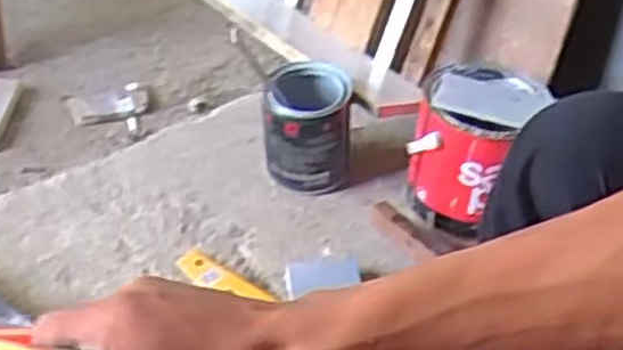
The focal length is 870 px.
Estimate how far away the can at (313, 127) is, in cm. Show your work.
Edge pixels: (307, 62), (307, 193)
True size ≈ 16.5 cm
Size in the image = 193 - 62 = 131 px
Distance from the camera = focal length × true size / size in the image = 870 × 16.5 / 131 = 109.6 cm
